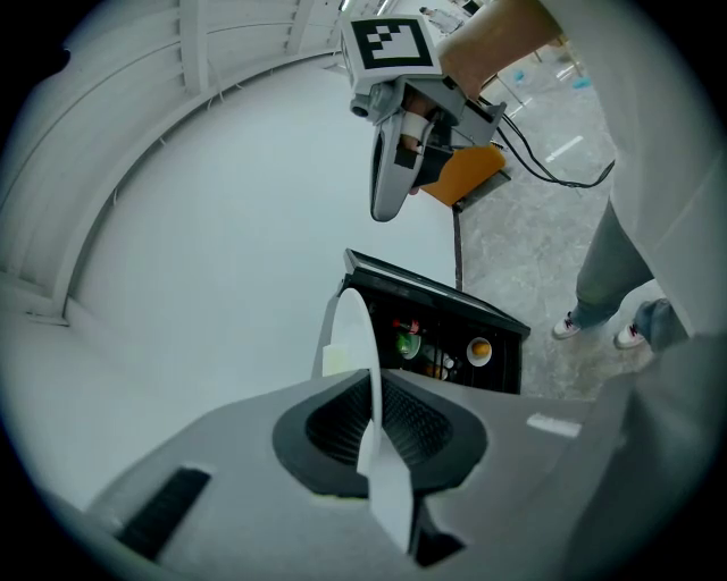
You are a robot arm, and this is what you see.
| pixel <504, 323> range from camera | 65.4 centimeters |
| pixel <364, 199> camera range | 112.6 centimeters |
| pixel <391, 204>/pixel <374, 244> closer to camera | pixel <391, 204> |
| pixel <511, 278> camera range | 94.5 centimeters |
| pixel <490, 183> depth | 122.1 centimeters |
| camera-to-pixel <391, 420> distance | 8.1 centimeters |
